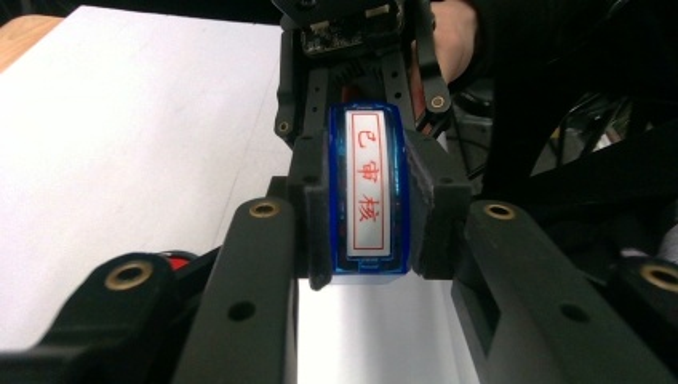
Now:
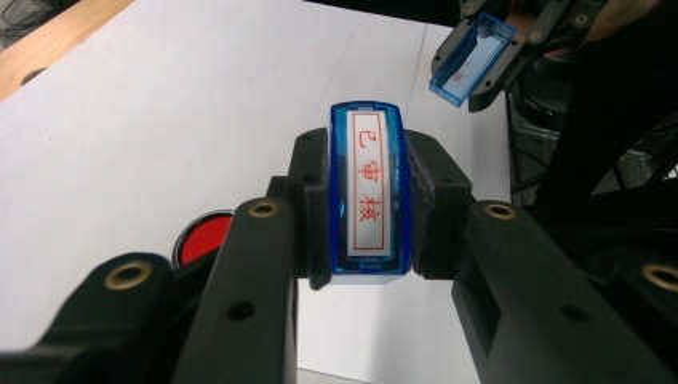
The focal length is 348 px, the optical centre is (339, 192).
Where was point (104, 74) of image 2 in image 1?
[14, 122]
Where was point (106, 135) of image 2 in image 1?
[22, 189]
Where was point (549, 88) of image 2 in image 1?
[482, 80]
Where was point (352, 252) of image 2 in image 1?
moved
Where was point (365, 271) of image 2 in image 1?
on the gripper
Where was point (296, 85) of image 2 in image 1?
[229, 109]
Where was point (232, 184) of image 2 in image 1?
[170, 222]
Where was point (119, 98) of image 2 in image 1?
[34, 146]
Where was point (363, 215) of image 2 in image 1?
moved
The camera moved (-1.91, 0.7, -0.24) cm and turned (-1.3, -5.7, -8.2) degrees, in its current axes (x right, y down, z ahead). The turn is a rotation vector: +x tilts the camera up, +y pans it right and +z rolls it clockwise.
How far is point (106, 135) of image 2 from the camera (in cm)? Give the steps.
Match in image 1: (22, 189)
Lens distortion: small
Corrected for the turn = (22, 189) rotated by (1.3, 5.7, 8.2) degrees = (83, 142)
Shift in x = 83 - 106 = -23 px
Pixels from centre = 83 - 339 = -256 px
Depth = (focal length × move right - pixels from centre × move ahead) / shift = (348 × (-1.91) - (-256) × (-0.24)) / (-23) = (-664.68 - 61.44) / (-23) = -726.12 / (-23) = 31.6 cm
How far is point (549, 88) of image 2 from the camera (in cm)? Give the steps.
Match in image 1: (482, 80)
Lens distortion: small
Corrected for the turn = (482, 80) rotated by (1.3, 5.7, 8.2) degrees = (542, 91)
Shift in x = 542 - 549 = -7 px, too small to triangulate
Depth ≈ 79.2 cm
